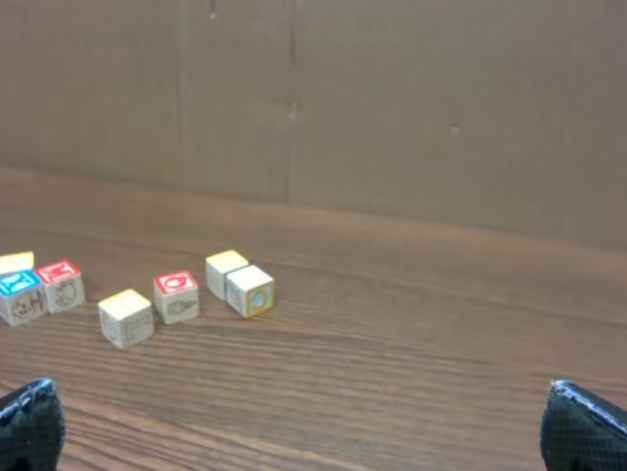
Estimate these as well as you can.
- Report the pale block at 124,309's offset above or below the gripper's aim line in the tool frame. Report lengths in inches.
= down 5.8
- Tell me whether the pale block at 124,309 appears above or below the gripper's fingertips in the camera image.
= above
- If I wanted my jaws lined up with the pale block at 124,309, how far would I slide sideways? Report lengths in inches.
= left 5.3
